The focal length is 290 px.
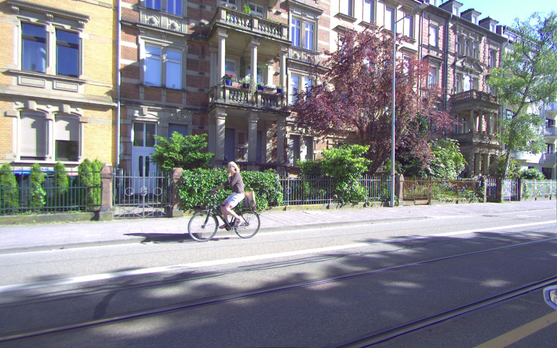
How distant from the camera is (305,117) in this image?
1378cm

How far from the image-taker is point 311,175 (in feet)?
41.6

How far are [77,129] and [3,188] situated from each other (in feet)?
20.5

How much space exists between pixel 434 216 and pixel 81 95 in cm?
1622

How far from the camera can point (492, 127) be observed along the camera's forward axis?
2616cm

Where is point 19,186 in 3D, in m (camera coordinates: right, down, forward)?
(-8.34, 0.33, 9.10)

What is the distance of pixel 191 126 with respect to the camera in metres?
15.4

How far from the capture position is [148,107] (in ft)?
47.1

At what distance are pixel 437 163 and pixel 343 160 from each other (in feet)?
34.3

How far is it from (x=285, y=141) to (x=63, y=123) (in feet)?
37.3

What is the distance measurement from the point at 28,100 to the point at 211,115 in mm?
7714

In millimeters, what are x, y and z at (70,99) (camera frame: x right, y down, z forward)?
(-9332, -3261, 12674)

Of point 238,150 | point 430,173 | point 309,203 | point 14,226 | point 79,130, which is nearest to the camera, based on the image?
point 14,226

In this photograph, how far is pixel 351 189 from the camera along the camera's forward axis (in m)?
12.8

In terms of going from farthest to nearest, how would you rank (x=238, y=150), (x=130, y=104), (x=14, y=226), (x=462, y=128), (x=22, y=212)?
(x=462, y=128) → (x=238, y=150) → (x=130, y=104) → (x=22, y=212) → (x=14, y=226)

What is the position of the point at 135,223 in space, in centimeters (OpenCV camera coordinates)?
(-407, 129, 802)

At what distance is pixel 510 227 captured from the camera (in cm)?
899

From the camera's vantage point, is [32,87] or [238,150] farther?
[238,150]

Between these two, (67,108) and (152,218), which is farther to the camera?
(67,108)

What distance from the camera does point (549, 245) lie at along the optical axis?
662cm

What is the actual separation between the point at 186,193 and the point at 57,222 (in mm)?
3472

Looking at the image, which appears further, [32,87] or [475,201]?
[475,201]

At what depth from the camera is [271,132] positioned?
1751 centimetres
